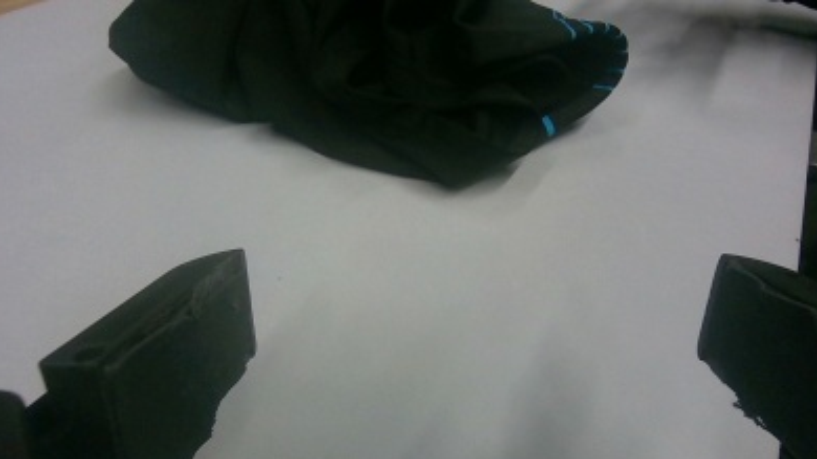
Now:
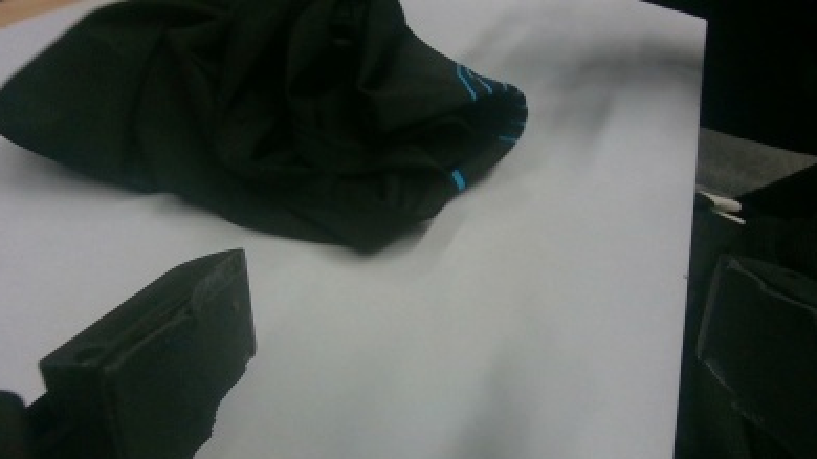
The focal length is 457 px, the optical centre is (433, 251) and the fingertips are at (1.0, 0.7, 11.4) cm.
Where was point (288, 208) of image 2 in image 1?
[375, 140]
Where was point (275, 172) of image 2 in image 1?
[366, 98]
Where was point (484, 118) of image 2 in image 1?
[582, 60]
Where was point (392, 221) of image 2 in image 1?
[480, 157]
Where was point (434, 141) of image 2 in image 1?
[528, 81]
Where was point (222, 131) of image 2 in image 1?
[317, 57]
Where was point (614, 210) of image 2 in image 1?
[717, 168]
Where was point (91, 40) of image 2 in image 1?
out of view
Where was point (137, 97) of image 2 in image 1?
[239, 25]
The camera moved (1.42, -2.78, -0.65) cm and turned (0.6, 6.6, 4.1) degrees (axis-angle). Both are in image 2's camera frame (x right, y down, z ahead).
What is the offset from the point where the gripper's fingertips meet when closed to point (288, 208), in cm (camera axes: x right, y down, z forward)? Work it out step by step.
Match in image 1: (375, 140)
Lens distortion: small
Corrected for the turn = (375, 140) rotated by (-0.6, -6.6, -4.1) degrees = (313, 149)
Parallax in y = 149 - 208 = -59 px
Pixels from centre = 149 - 251 = -102 px
Depth = (focal length * move down - pixels from centre * move ahead) / parallax = (457 * (-2.78) - (-102) * (-0.65)) / (-59) = (-1270.46 - 66.3) / (-59) = -1336.76 / (-59) = 22.7 cm
Right of the camera = (x - centre x) * depth / focal length = (288 - 433) * 22.7 / 457 = -7.2 cm
Down from the camera = (y - centre y) * depth / focal length = (208 - 251) * 22.7 / 457 = -2.1 cm
From the fingertips = (right, down, depth) - fingertips = (-7.2, -2.1, 22.7) - (1.0, 0.7, 11.4) = (-8.2, -2.8, 11.3) cm
Between the fingers? no
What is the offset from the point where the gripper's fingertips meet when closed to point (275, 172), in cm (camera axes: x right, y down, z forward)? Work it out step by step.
Match in image 1: (366, 98)
Lens distortion: small
Corrected for the turn = (366, 98) rotated by (-0.6, -6.6, -4.1) degrees = (300, 107)
Parallax in y = 107 - 172 = -65 px
Pixels from centre = 107 - 251 = -144 px
Depth = (focal length * move down - pixels from centre * move ahead) / parallax = (457 * (-2.78) - (-144) * (-0.65)) / (-65) = (-1270.46 - 93.6) / (-65) = -1364.06 / (-65) = 21.0 cm
Right of the camera = (x - centre x) * depth / focal length = (275 - 433) * 21.0 / 457 = -7.3 cm
Down from the camera = (y - centre y) * depth / focal length = (172 - 251) * 21.0 / 457 = -3.6 cm
From the fingertips = (right, down, depth) - fingertips = (-7.3, -3.6, 21.0) - (1.0, 0.7, 11.4) = (-8.3, -4.3, 9.6) cm
Between the fingers? no
